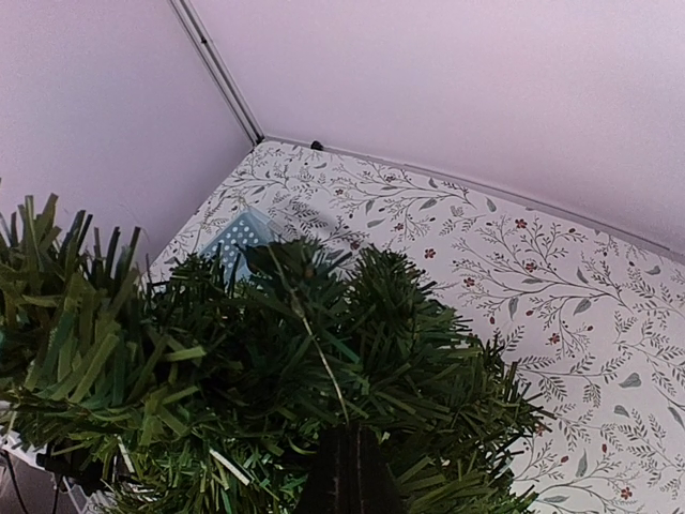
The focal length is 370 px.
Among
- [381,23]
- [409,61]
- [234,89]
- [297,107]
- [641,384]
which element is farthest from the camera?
[234,89]

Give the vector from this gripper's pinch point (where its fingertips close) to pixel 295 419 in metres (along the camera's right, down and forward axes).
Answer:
(-0.015, -0.006, 0.002)

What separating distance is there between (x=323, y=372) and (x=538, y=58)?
0.429 m

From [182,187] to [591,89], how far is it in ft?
2.615

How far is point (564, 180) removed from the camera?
46.2cm

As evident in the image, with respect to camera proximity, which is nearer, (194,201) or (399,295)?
(399,295)

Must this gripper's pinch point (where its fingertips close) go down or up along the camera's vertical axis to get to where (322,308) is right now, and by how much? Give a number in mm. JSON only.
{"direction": "up", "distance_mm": 33}

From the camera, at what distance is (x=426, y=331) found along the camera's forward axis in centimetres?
14.0

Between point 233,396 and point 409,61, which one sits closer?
point 233,396

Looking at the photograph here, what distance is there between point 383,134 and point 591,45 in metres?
0.393

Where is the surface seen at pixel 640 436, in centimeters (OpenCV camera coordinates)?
(34.0, 20.8, 28.5)

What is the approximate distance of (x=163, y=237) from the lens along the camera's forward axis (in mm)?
773

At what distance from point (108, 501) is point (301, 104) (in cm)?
81.4

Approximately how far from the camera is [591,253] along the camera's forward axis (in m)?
0.432

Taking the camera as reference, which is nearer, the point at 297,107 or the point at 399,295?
the point at 399,295

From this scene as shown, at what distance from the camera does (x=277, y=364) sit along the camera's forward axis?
0.108 meters

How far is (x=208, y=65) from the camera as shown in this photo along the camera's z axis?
2.286 feet

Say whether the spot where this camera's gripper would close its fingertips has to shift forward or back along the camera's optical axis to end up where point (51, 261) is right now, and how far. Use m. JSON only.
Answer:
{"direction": "back", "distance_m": 0.036}

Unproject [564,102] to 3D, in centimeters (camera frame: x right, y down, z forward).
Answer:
(27.4, -19.0, 37.0)

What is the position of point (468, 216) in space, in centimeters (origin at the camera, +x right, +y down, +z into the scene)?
(18.8, -5.8, 53.0)

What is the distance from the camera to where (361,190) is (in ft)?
2.069

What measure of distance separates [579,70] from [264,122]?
689mm

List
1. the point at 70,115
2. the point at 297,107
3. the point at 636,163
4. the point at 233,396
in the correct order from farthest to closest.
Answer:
the point at 297,107 > the point at 70,115 > the point at 636,163 > the point at 233,396

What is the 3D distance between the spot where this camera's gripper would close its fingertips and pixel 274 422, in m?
0.022

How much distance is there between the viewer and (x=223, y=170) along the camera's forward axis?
2.785ft

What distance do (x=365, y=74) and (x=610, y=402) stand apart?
1.894ft

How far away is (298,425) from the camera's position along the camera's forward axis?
96 millimetres
